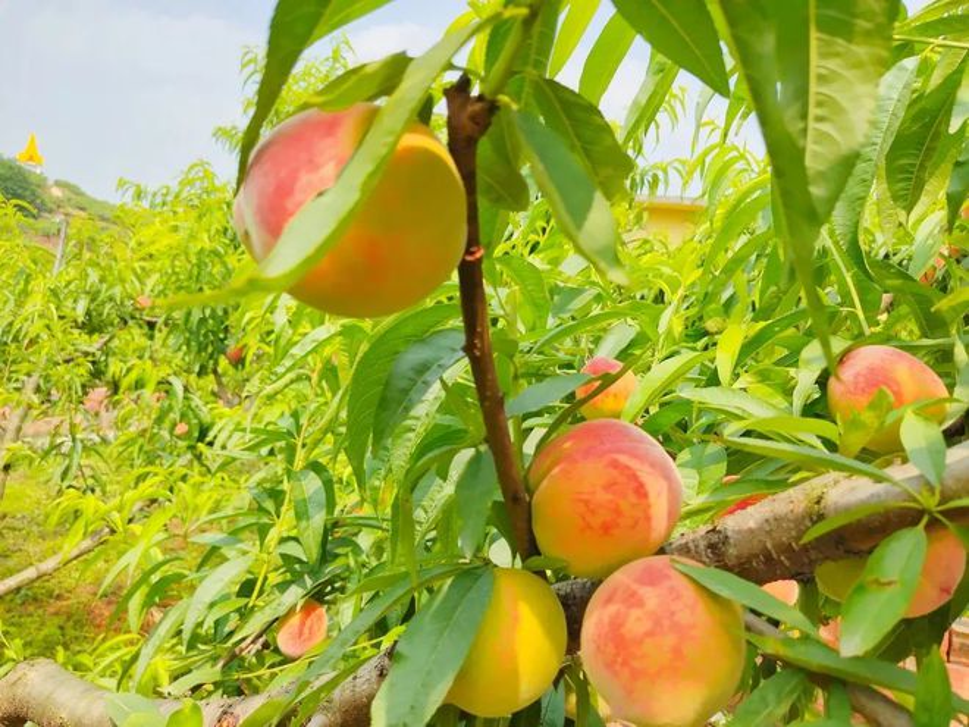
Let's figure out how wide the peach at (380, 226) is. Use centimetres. 6.6 centimetres
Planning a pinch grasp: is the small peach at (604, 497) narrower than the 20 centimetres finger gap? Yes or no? Yes
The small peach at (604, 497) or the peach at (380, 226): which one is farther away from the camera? The small peach
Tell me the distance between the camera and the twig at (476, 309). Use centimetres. 46.7 centimetres
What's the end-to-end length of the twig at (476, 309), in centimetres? 17.0 centimetres
